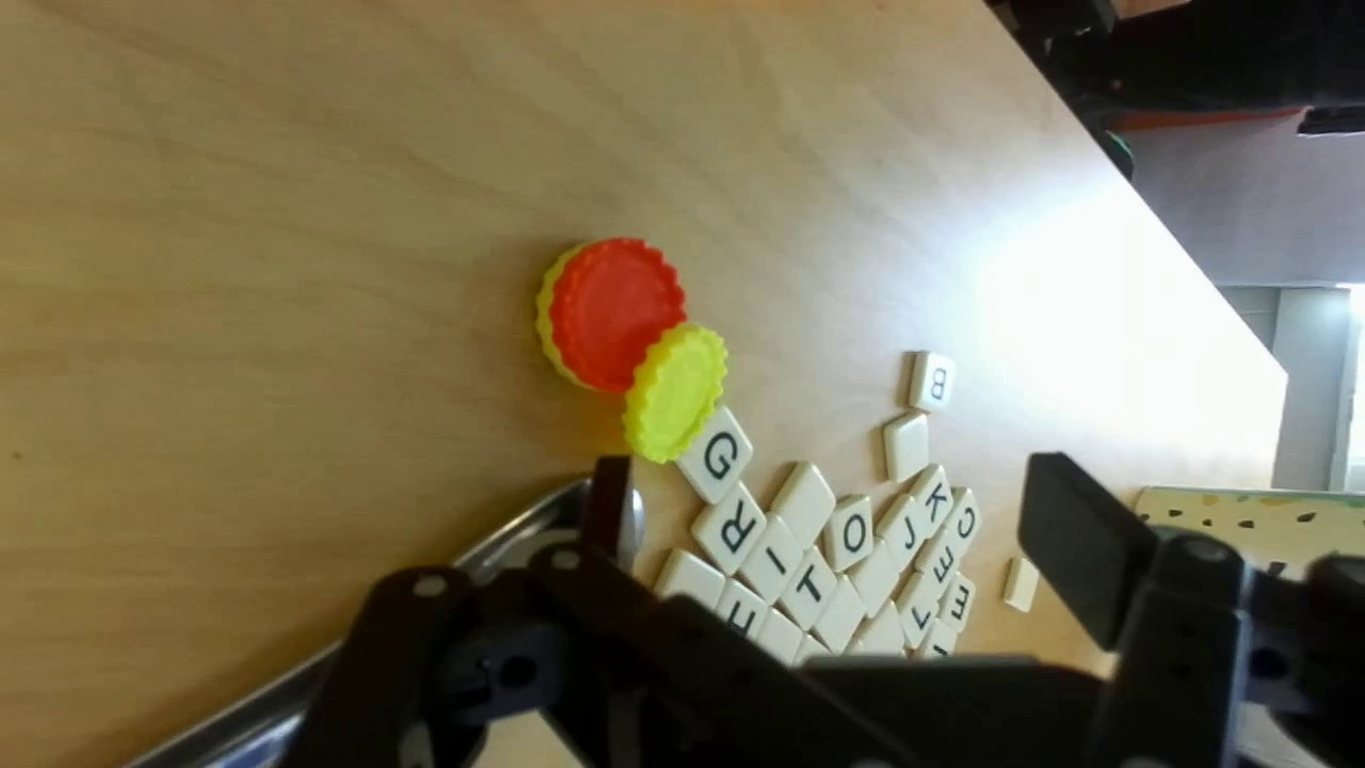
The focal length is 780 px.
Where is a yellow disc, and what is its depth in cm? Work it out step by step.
Position in the image: (679, 374)
Opposite edges: (642, 455), (705, 328)
Size in the image = sqrt((705 - 642)**2 + (455 - 328)**2) = 142 px
Actual size ~ 3.0 cm
Distance = focal length * actual size / size in the image = 780 * 3.0 / 142 = 16.5 cm
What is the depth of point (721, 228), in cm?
18.9
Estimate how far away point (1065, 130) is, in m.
0.313
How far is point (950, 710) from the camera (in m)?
0.088
